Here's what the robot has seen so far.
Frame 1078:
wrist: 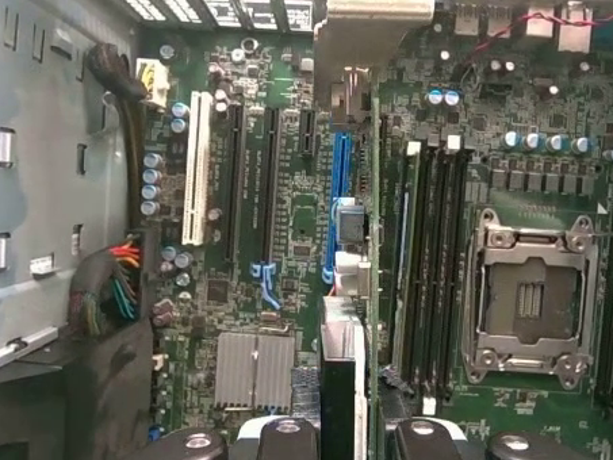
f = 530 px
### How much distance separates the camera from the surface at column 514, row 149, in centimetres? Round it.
30 cm

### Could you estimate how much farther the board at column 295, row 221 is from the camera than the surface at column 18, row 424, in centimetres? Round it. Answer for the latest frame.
12 cm

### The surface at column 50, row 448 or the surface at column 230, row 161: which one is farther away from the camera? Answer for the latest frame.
the surface at column 230, row 161

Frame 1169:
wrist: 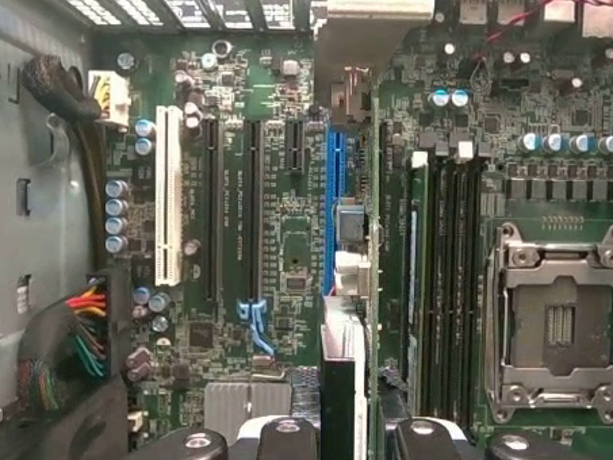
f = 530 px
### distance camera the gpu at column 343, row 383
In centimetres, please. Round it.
12 cm

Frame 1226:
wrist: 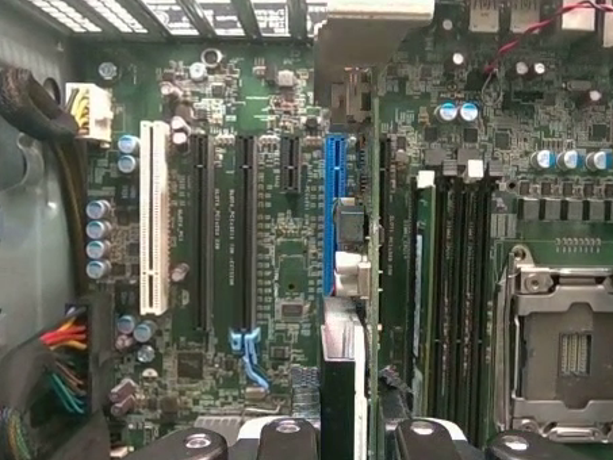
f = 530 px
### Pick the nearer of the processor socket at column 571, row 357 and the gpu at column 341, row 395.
the gpu

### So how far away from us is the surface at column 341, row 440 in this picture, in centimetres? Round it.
12 cm

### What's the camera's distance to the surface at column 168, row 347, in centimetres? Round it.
25 cm

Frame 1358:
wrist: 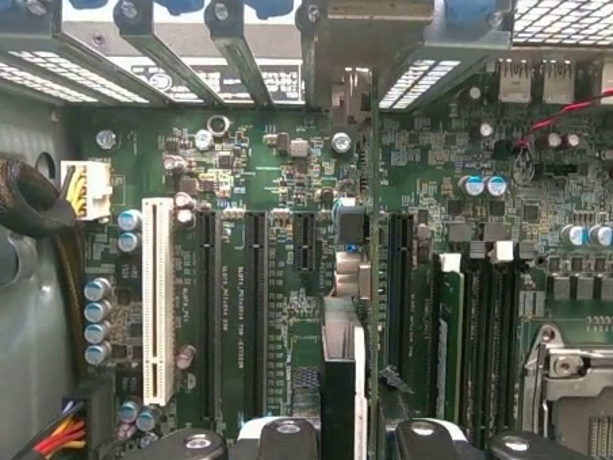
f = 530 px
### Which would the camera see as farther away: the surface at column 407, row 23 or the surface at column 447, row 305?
the surface at column 447, row 305

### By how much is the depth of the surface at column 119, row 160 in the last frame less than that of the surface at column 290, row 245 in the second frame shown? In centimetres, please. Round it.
4 cm

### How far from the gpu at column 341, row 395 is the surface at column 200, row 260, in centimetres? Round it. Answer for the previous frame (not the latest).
14 cm

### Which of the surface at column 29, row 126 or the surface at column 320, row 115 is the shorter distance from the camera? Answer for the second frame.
the surface at column 29, row 126

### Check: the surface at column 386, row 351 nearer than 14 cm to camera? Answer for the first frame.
no

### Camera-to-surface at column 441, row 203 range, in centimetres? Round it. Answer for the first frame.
30 cm

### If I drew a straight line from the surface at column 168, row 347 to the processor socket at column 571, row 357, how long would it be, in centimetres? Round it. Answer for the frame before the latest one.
19 cm

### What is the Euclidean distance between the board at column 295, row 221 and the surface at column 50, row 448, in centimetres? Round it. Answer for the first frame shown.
17 cm

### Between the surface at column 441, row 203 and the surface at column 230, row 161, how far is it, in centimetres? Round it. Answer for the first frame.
12 cm

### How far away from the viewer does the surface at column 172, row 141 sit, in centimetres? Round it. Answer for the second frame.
26 cm

